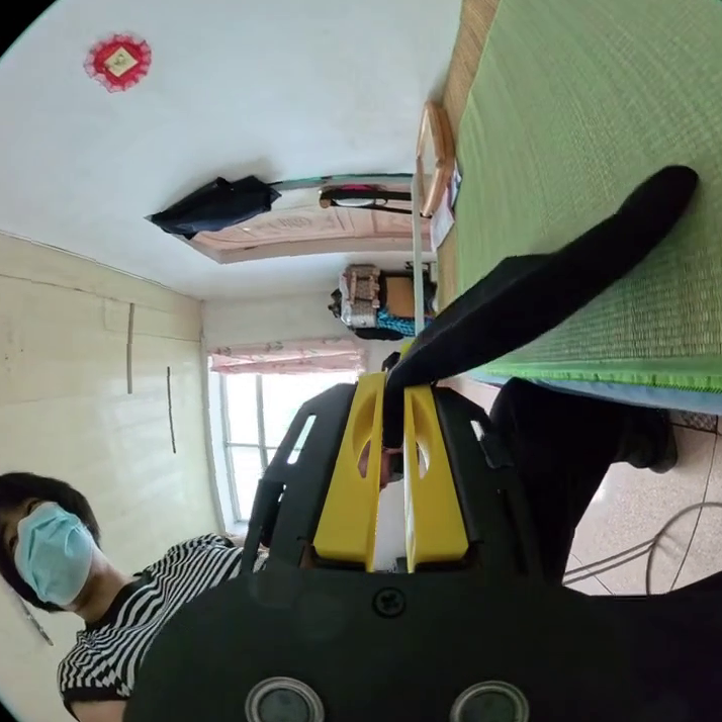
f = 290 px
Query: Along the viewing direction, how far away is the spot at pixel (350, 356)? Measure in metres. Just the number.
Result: 4.64
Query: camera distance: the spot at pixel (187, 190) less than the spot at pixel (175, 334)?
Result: yes
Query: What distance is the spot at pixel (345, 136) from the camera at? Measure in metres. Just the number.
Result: 1.45
